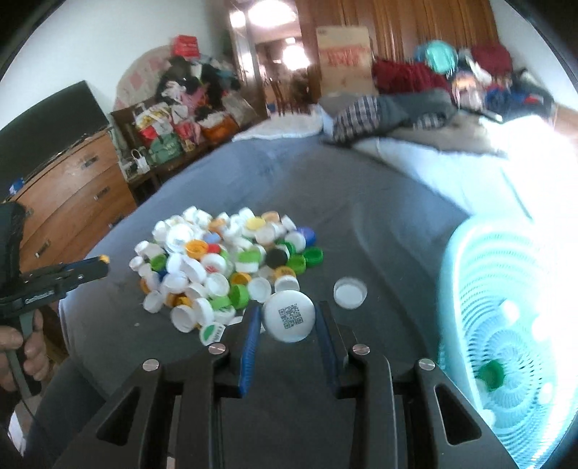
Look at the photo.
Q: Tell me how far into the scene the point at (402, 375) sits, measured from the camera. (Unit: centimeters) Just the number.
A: 6.3
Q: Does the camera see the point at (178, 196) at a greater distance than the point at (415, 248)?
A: Yes
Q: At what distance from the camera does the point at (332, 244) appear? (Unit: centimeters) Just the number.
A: 33.5
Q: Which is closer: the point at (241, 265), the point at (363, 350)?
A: point at (363, 350)
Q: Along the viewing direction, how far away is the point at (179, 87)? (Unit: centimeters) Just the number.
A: 119.5
